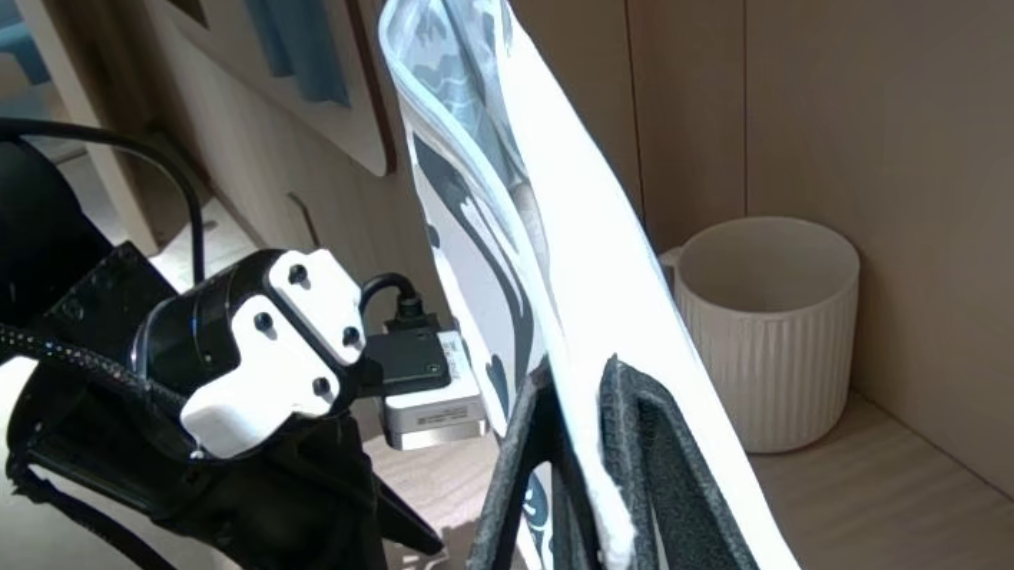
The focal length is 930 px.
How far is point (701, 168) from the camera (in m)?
0.547
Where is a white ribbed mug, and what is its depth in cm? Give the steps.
Location: (766, 268)
Opposite edges: (738, 220), (833, 424)
Apparent span = sqrt((833 - 738)^2 + (424 - 220)^2) = 225 px
Physical span: about 12.0 cm
Depth = focal length * physical span / apparent span = 930 * 12.0 / 225 = 49.6 cm
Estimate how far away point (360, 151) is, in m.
1.265
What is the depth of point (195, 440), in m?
0.289
